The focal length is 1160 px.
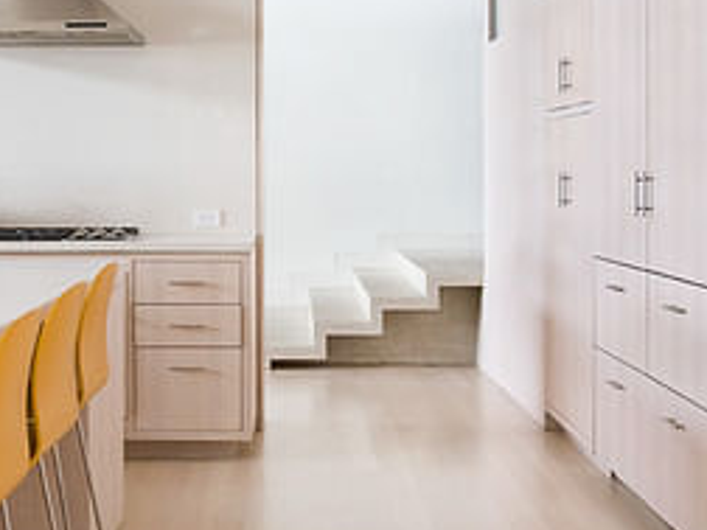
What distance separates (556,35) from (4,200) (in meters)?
2.47

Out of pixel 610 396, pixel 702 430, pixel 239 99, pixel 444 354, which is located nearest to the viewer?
pixel 702 430

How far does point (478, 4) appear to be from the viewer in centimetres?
773

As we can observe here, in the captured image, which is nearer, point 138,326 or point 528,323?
point 138,326

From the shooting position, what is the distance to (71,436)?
2.97 meters

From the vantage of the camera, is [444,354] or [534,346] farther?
[444,354]

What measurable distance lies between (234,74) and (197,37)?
23 centimetres

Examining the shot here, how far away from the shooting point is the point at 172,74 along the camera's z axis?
4986 mm

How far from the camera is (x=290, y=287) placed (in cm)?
763

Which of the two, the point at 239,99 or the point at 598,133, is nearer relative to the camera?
the point at 598,133

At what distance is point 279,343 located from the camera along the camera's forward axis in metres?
6.74

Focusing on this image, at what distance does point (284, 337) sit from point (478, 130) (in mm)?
2071

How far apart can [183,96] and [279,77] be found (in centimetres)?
279

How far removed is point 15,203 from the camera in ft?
16.4

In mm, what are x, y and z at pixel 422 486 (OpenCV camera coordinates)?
(240, 788, 4260)

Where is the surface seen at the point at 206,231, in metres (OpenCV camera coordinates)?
(-0.64, -0.15, 5.02)

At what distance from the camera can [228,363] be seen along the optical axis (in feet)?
15.0

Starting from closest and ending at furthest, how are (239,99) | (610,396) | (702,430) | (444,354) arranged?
(702,430) < (610,396) < (239,99) < (444,354)

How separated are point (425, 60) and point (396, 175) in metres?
0.79

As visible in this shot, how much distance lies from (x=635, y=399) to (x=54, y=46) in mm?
2829

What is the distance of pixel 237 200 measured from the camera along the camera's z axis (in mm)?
5036

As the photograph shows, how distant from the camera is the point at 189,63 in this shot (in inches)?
196

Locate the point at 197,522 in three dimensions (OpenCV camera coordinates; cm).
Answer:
(-51, 83, 379)
